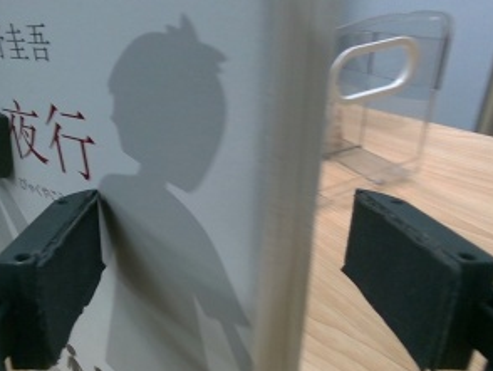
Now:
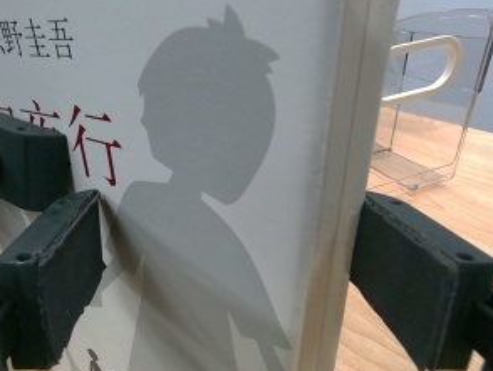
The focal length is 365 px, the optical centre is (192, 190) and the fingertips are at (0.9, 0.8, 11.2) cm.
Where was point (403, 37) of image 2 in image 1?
[367, 37]
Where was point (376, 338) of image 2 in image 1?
[339, 327]
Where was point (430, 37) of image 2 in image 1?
[390, 38]
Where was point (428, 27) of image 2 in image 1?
[390, 28]
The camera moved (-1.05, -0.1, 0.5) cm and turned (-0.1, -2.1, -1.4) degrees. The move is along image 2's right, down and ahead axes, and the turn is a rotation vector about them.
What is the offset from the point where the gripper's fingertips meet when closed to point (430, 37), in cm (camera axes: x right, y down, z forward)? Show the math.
Same point in image 1: (390, 38)
Lens distortion: small
Corrected for the turn = (390, 38) rotated by (0.1, 2.1, 1.4) degrees = (412, 39)
Shift in x = 412 - 430 = -18 px
Pixels from centre = 412 - 192 = 220 px
Depth = (focal length × move right - pixels from centre × move ahead) / shift = (365 × (-1.05) - 220 × 0.5) / (-18) = (-383.25 - 110) / (-18) = -493.25 / (-18) = 27.4 cm
Right of the camera ≈ 18.0 cm
Down from the camera ≈ -11.6 cm
Offset = (right, down, depth) - fingertips = (18.0, -11.6, 27.4) - (0.9, 0.8, 11.2) = (17.1, -12.4, 16.2) cm
Between the fingers? no
